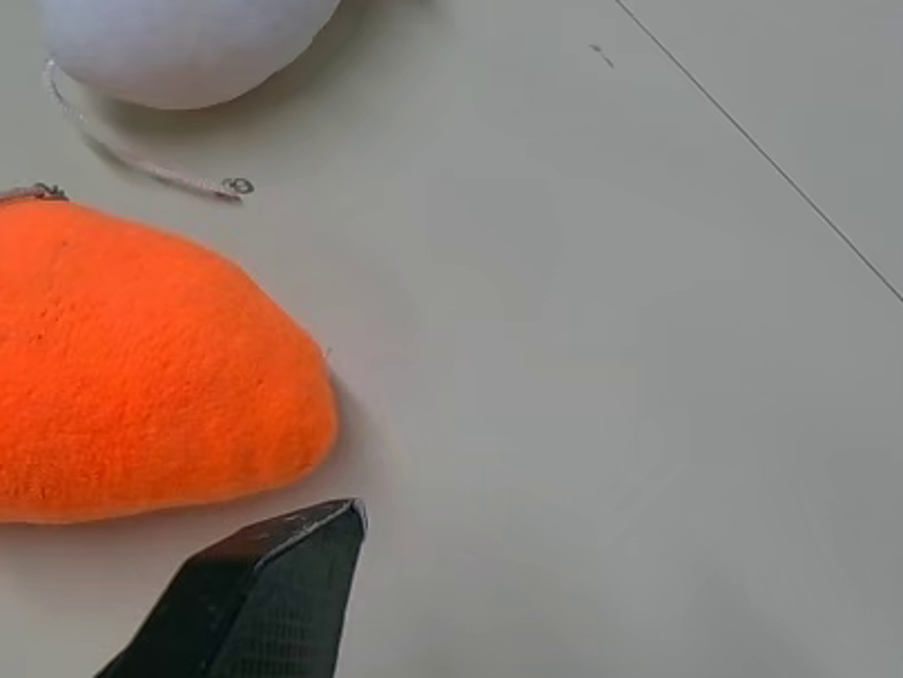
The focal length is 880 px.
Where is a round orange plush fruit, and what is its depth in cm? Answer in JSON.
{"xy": [90, 366], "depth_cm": 16.5}
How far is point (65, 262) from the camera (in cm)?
17.2
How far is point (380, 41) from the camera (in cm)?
26.6
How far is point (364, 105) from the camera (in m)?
0.254
